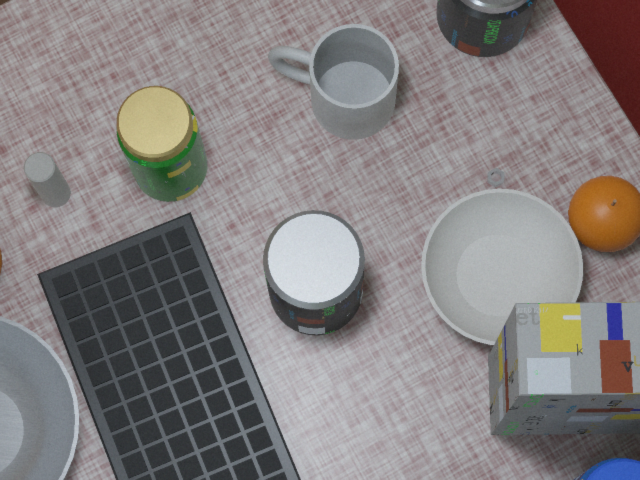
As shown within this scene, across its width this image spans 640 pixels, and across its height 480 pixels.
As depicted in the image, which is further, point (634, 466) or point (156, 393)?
point (156, 393)

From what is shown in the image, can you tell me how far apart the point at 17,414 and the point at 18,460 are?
0.036 m

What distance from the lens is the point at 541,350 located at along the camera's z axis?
1043mm

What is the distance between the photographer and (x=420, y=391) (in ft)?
4.085

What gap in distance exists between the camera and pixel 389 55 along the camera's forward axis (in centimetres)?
124.6

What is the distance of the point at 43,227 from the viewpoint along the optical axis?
4.203 ft

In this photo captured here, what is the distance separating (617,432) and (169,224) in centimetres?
38.4

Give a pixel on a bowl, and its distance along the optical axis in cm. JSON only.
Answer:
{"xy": [498, 260], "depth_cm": 126.6}

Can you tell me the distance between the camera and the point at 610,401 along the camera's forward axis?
106.7cm

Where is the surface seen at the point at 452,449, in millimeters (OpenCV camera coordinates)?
(102, 161, 1234)

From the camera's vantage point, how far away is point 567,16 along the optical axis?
2.293 metres

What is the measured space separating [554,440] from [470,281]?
13.9 cm

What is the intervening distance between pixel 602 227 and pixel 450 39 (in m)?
0.203

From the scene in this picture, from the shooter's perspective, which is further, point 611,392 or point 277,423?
point 277,423

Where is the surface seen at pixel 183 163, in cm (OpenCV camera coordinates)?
(-10.2, -5.7, 120.0)

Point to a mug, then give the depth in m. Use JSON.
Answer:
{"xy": [346, 78], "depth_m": 1.304}

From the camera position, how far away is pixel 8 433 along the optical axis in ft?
4.059

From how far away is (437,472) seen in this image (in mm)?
1230
